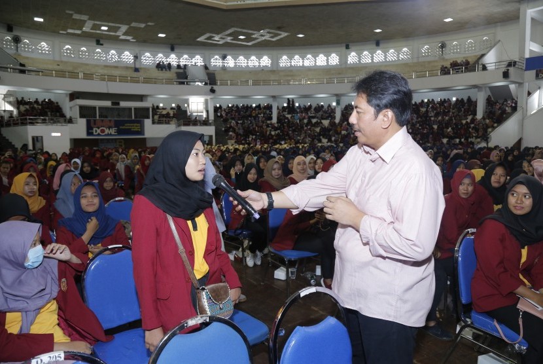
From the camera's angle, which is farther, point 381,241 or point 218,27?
point 218,27

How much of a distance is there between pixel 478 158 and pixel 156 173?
35.5 feet

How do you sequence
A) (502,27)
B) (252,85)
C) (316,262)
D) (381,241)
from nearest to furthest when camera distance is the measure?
(381,241) → (316,262) → (502,27) → (252,85)

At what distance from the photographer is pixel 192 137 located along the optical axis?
190 cm

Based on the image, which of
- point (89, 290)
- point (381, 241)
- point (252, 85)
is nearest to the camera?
point (381, 241)

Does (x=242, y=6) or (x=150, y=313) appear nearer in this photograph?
(x=150, y=313)

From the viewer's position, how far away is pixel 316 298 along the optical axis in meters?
4.01

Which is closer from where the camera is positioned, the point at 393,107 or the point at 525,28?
the point at 393,107

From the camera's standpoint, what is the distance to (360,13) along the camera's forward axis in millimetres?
20250

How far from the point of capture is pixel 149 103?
2462 cm

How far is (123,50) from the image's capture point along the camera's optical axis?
2748 centimetres

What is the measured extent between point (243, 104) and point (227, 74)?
8.19ft

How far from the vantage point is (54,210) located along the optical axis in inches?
182

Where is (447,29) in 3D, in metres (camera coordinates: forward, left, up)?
(23.73, -10.93, 9.43)

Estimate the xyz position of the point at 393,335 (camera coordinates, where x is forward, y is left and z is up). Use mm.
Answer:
(1607, -512, -644)

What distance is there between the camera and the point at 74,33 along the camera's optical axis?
24.5m

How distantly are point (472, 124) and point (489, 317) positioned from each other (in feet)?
66.4

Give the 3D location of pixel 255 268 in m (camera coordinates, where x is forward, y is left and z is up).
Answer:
(4.91, 0.21, -1.11)

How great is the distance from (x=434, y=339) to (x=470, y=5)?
20120 mm

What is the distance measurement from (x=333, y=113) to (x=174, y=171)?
25.4m

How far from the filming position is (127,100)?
2598 cm

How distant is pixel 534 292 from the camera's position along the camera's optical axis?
2.37m

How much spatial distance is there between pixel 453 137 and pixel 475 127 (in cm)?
118
